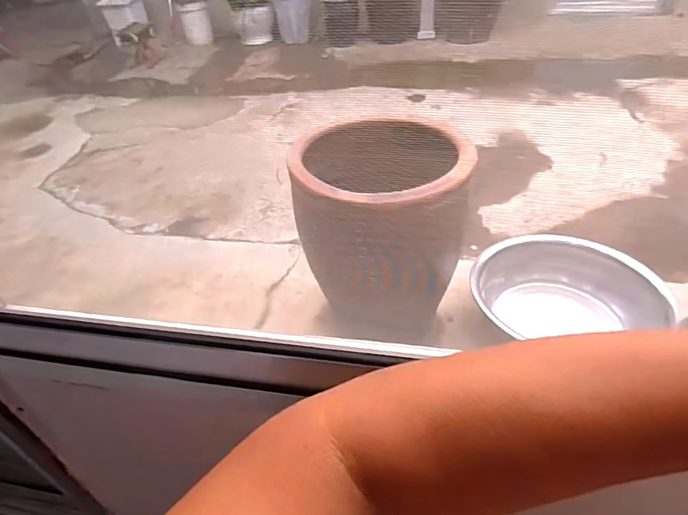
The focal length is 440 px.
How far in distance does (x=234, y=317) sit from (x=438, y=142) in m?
0.92

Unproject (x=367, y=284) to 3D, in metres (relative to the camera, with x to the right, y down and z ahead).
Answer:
(0.069, 0.078, 1.284)

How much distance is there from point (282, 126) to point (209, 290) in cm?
137.1

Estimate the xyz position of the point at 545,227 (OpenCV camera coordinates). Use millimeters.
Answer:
(868, -130, 1884)

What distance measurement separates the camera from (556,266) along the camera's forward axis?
1.43 metres

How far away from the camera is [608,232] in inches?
74.60

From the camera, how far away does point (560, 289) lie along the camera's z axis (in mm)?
1431

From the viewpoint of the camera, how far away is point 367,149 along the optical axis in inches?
47.94

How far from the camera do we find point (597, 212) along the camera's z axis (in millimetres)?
1937

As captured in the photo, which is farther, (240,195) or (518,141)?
(518,141)

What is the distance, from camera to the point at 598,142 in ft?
8.03

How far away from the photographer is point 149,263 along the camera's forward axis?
68.33 inches

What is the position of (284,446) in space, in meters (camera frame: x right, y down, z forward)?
(-0.026, 0.084, 0.195)

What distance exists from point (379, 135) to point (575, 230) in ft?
3.83

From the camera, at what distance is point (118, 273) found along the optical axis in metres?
1.67

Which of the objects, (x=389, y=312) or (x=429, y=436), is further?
(x=389, y=312)

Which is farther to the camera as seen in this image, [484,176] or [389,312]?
[484,176]

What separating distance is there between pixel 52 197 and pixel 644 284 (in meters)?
2.55

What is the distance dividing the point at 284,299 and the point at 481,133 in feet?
5.32

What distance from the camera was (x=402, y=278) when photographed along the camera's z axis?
1.28 metres

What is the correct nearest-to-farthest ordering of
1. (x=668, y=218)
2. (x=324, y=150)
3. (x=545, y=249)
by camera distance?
(x=324, y=150) < (x=545, y=249) < (x=668, y=218)

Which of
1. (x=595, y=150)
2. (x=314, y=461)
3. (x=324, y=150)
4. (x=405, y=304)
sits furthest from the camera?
(x=595, y=150)

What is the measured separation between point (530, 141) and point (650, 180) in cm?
62.2
